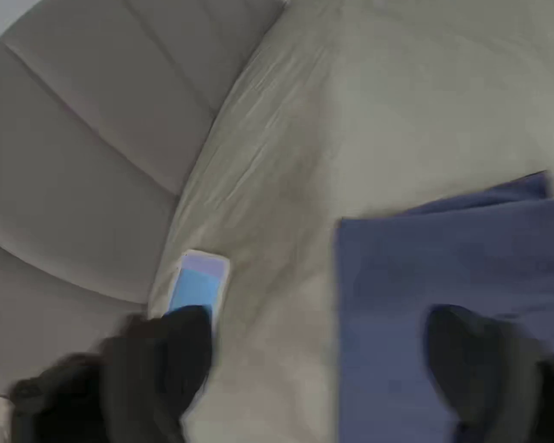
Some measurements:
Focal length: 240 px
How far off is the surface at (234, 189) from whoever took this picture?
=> 30.6 centimetres.
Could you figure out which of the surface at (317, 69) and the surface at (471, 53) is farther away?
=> The surface at (317, 69).
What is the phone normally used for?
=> making calls and sending messages
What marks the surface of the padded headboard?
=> It has seam lines dividing it into smooth padded panels.
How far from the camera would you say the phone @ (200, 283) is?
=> 26.2 centimetres.
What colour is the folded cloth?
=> dark blue
